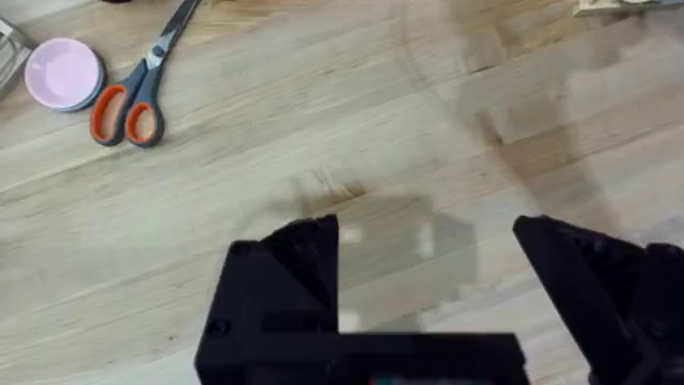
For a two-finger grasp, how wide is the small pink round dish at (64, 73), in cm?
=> 8.6 cm.
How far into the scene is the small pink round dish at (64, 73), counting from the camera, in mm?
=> 434 mm.
